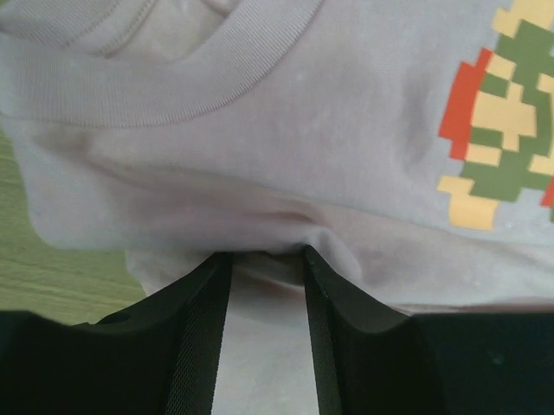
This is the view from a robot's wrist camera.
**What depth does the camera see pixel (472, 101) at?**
About 14.2 centimetres from the camera.

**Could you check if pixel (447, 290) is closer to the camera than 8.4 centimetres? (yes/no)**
no

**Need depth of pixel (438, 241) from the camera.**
It's roughly 16.9 centimetres from the lens.

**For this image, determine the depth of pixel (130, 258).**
About 15.2 centimetres from the camera.

